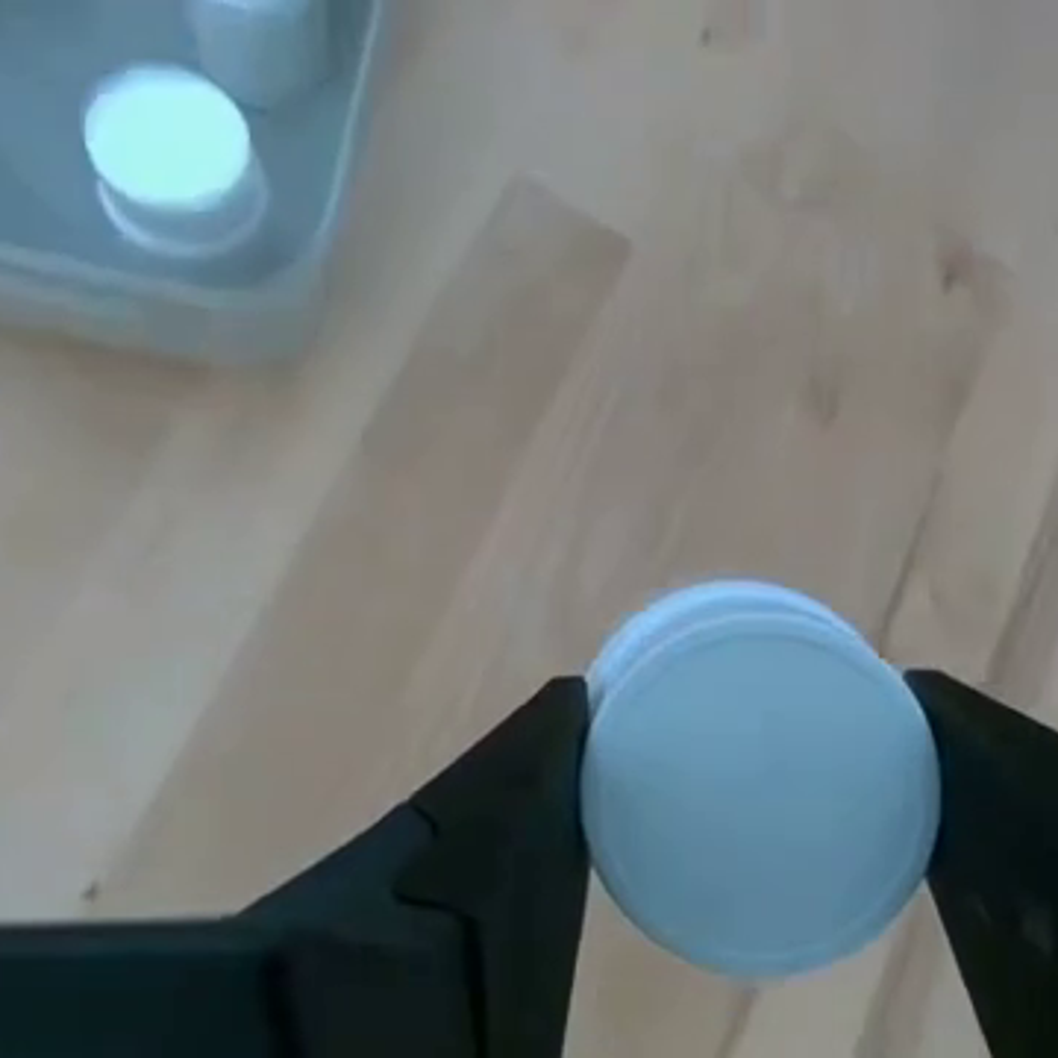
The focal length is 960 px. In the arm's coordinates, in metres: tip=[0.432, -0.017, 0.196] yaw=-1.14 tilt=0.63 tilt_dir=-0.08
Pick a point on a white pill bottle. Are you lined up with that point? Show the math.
White pill bottle: at (762, 771)
Where the gripper would land if it went straight down: (739, 704)
Error right in the picture ≈ -0.006 m, ignoring height (the point only appears right of the landing spot because of the viewpoint)
Error up in the picture ≈ -0.007 m
Picture right, in the arm's axes = (cos(yaw), sin(yaw)) = (cos(-1.14), sin(-1.14)) = (0.418, -0.909)
Picture up, in the arm's axes = (-sin(yaw), cos(yaw)) = (0.909, 0.418)
Move = error right × picture right + error up × picture up = -0.006 × (0.418, -0.909) + (-0.007) × (0.909, 0.418) = (-0.009, 0.003) m
New position = tip + move = (0.432, -0.017) + (-0.009, 0.003) = (0.423, -0.014) m
Length of the move = √((-0.009)² + 0.003²) = 0.009 m
Lined up (within 0.02 m)? 0.009 < 0.02, so yes
